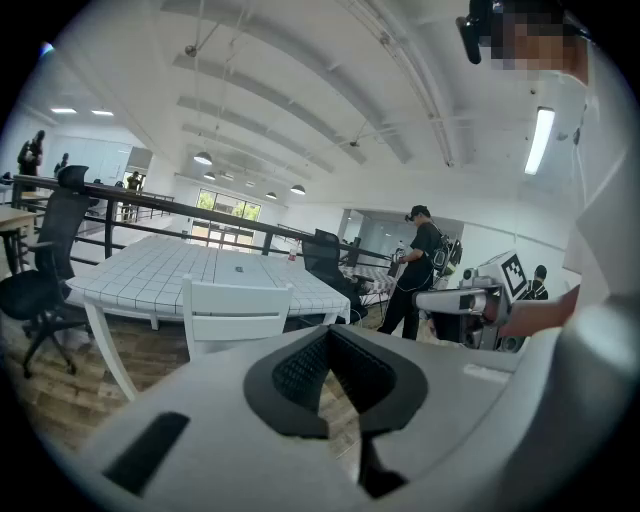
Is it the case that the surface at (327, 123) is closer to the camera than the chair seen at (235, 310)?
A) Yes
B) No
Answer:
B
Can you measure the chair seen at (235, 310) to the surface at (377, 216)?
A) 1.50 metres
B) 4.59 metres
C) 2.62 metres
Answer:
B
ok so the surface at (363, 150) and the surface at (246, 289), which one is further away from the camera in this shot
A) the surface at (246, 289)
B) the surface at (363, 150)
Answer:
B
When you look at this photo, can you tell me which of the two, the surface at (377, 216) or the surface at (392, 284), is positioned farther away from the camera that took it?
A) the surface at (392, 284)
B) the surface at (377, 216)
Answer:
B
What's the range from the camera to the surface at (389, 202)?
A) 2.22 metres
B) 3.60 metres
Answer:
B
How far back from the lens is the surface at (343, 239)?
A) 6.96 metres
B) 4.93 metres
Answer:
B
